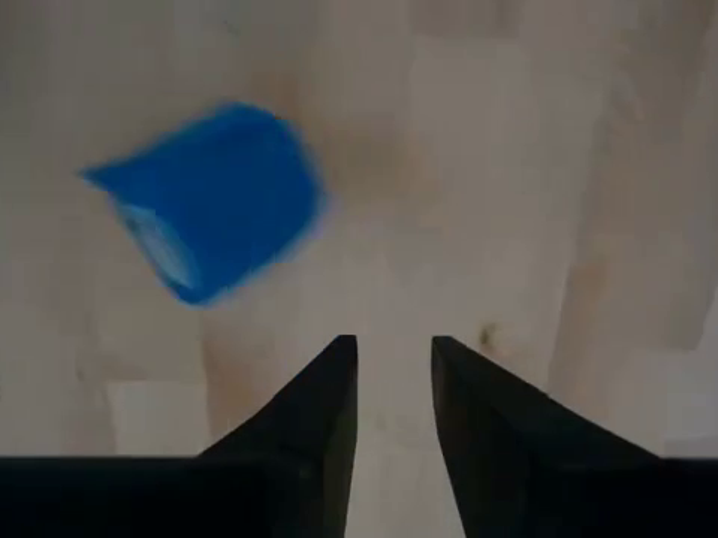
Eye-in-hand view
Tell which is farther away: the spot at pixel 159,223 or the spot at pixel 518,93. Answer in JSON.
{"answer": "spot at pixel 518,93"}
Who's closer to the camera, the spot at pixel 534,422 or the spot at pixel 319,178? Answer in JSON.
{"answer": "spot at pixel 534,422"}
Based on this photo, what's the distance between the spot at pixel 534,422 and the spot at pixel 310,59? Measure in m. Answer in JSON.
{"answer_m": 0.158}
What's the distance to the spot at pixel 310,59 from the camera position? Measure in m. Answer in JSON.
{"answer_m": 0.181}
Please compute the straight-line distance between the spot at pixel 8,369 and the spot at pixel 518,93. Measure in m. Answer in JSON.
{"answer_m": 0.243}
Let me know the depth of the spot at pixel 8,369. Measure in m. Answer in JSON.
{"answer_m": 0.200}
